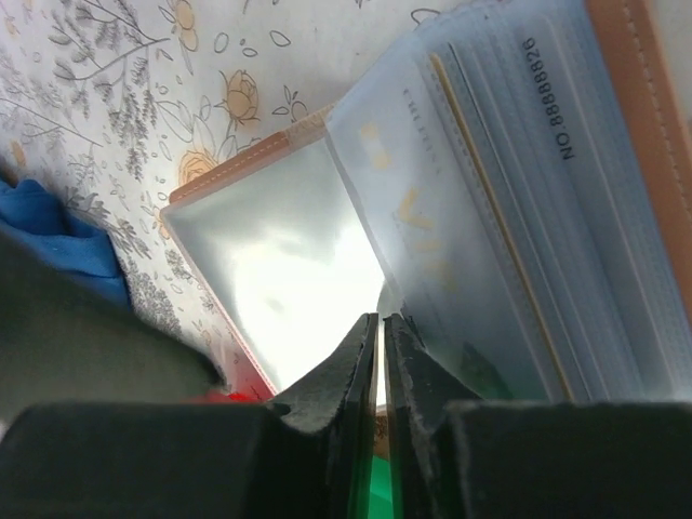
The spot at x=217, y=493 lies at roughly 0.030 m from the camera.
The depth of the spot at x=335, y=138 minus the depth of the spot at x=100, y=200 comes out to -0.159 m.
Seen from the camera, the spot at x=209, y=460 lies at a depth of 0.031 m.
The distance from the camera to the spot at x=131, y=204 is 0.269 m.
